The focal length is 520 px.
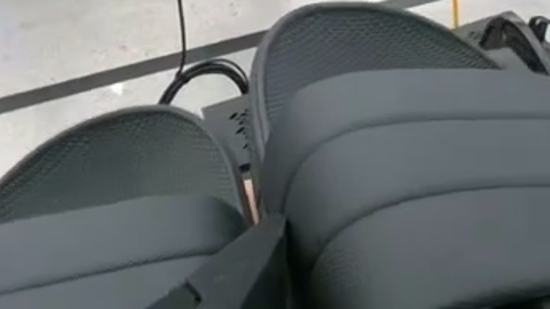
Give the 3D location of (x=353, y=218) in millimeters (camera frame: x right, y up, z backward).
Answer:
(14, -11, -87)

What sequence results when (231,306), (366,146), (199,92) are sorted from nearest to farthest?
(231,306) → (366,146) → (199,92)

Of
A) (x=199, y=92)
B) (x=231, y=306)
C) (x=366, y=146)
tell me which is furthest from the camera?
(x=199, y=92)

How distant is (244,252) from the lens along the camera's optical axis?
8.8cm

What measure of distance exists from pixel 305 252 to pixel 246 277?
19 mm

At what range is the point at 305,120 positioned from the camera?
0.11m

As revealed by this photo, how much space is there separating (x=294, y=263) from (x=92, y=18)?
1.94 metres

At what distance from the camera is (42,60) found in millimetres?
1742

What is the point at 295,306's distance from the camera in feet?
0.32

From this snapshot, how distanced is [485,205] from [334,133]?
0.03 metres

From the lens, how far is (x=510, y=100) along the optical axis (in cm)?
10.7

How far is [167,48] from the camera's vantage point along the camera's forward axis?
1.75m

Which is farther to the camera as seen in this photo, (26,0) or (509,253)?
(26,0)

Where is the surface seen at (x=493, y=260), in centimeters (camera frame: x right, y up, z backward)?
(3.2, -1.6, -7.3)

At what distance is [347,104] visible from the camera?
0.349 feet

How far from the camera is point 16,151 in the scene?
1.50 metres

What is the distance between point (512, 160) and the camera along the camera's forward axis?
9.1 centimetres

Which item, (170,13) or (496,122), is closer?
(496,122)

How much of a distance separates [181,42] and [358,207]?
1.75 meters

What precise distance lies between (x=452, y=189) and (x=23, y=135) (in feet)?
5.35

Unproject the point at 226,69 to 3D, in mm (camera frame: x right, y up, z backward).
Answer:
(-117, 215, -1333)

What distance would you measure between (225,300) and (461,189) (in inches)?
1.68

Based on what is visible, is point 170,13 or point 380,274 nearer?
point 380,274
